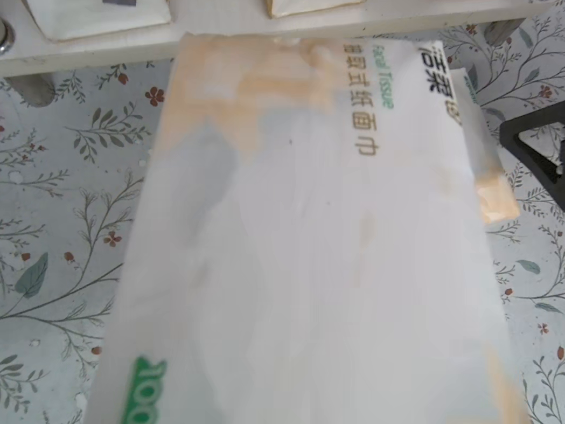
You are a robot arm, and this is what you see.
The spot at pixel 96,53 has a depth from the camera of 27 cm.
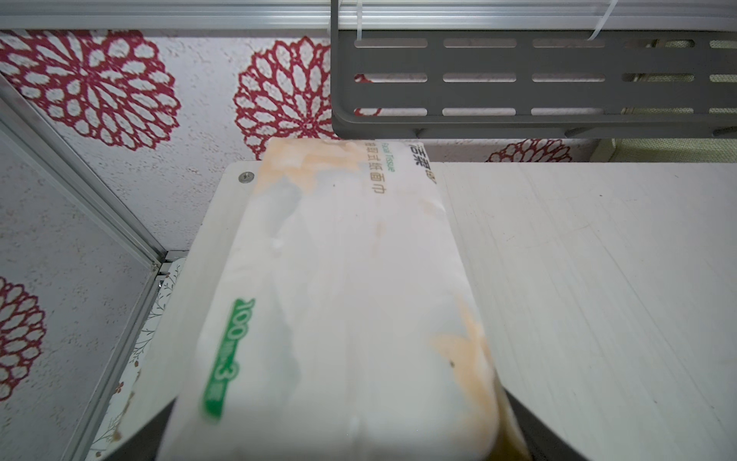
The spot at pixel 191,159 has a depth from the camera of 41 cm.
